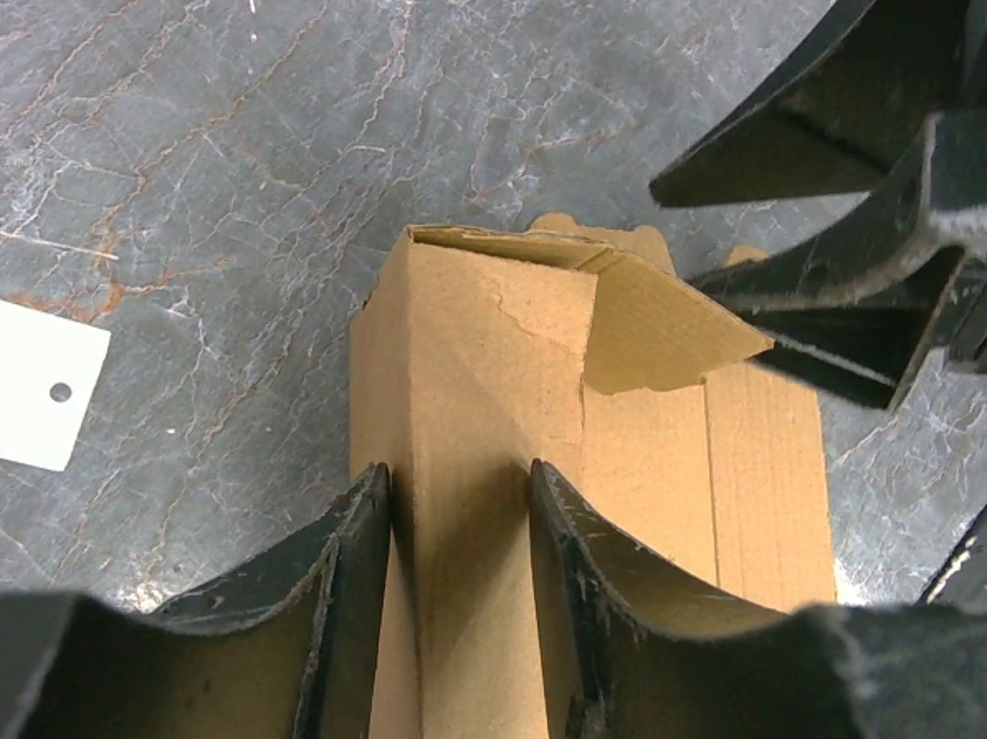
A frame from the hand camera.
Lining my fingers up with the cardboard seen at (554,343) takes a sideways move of 23 millimeters to the right.
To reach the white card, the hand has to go left.
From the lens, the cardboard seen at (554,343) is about 155 millimeters away.
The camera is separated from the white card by 190 millimeters.
